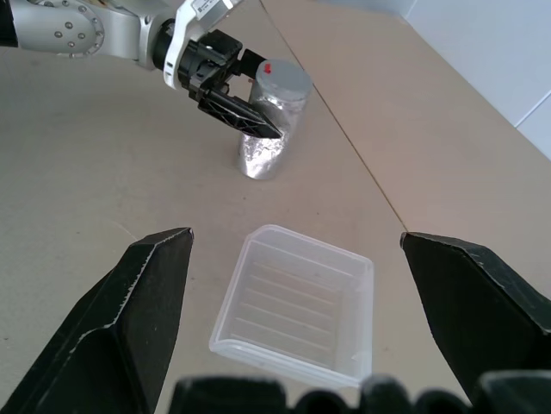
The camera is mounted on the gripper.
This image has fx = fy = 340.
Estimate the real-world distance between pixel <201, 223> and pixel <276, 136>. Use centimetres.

Roughly 10.3 cm.

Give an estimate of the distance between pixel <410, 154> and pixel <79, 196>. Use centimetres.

Roughly 40.4 cm.

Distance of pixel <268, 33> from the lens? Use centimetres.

Roughly 58.1 cm.

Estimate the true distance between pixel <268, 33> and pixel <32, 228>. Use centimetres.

Roughly 48.3 cm.

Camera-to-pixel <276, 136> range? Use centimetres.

Roughly 30.9 cm.

